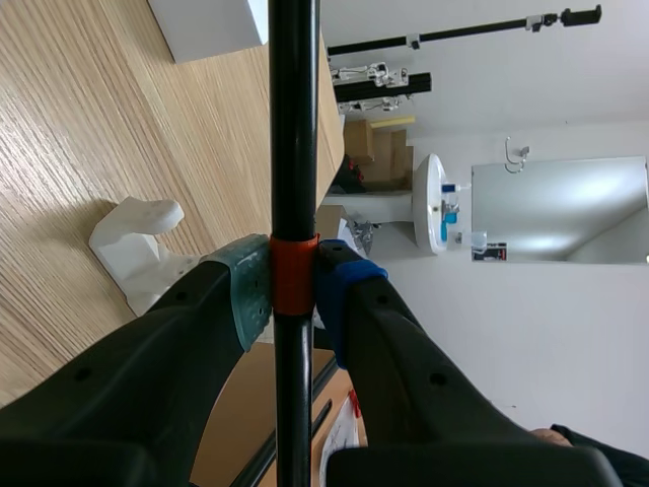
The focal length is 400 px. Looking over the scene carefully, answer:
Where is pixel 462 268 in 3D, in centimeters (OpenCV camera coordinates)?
(73.8, 15.1, 221.9)

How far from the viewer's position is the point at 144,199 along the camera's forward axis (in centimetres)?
27.6

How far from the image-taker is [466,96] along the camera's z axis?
80.30 inches

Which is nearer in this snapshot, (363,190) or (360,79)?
(360,79)

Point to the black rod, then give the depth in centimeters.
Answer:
(293, 152), 9.7 centimeters

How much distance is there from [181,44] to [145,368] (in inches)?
11.32

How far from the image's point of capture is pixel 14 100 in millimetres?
198

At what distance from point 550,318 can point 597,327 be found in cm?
21.7

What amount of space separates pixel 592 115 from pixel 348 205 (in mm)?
1350

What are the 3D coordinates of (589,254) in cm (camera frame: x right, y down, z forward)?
(133.6, 6.6, 202.7)

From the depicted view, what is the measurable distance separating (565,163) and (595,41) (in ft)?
2.060

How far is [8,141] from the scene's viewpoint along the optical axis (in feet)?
0.639

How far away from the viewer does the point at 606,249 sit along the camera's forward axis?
1999mm

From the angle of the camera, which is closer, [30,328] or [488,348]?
[30,328]

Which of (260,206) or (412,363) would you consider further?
(260,206)

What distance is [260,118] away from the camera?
1.395ft

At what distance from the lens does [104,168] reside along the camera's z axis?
24.6 cm

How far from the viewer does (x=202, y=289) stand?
0.283 feet

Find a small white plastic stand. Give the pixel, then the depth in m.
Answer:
[136,244], 0.240 m
